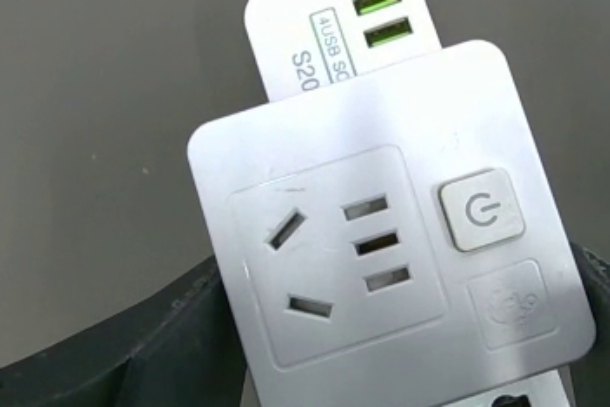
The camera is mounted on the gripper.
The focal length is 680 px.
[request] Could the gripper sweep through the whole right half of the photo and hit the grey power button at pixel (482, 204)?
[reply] Yes.
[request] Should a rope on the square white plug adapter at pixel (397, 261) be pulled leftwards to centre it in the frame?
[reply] Yes.
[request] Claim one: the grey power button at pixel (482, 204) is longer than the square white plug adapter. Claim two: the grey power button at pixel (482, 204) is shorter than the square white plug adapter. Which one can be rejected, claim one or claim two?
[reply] Claim one.
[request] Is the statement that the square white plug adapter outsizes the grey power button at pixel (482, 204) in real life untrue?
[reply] No.
